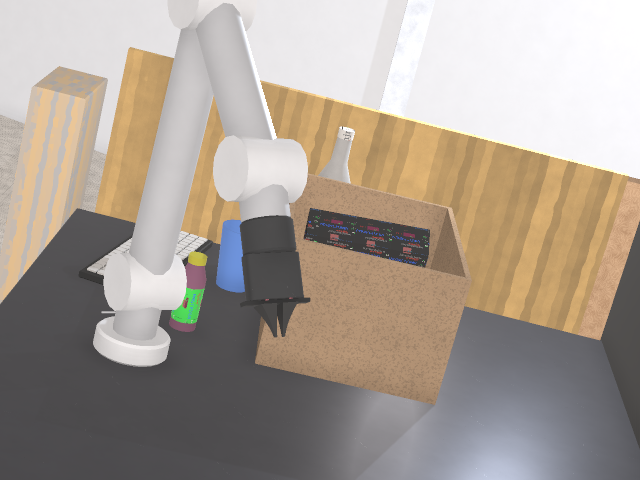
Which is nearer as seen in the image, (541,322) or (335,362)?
(335,362)

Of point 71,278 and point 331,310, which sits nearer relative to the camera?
point 331,310

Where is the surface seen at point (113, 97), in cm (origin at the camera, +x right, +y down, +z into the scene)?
(-79.4, -54.8, 553.4)

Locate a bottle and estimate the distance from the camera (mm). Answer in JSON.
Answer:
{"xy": [193, 296], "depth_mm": 2346}

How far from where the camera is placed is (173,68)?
208.0 cm

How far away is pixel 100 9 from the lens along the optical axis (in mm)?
5483

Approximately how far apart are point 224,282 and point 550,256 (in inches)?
33.67

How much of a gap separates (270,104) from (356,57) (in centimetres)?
209.3

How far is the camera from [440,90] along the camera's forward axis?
5002 mm

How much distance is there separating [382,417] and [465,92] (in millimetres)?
2871

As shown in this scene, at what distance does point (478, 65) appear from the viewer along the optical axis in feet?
16.175

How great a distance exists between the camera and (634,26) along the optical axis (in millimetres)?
4695

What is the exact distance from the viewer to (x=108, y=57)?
550.9cm

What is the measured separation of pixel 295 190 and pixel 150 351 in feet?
1.344

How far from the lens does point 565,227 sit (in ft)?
10.158

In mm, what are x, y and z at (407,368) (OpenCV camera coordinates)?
(141, 206, 2313)

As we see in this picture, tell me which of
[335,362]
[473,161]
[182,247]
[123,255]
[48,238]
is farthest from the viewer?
[48,238]

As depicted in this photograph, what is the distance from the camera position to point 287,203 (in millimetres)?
1925
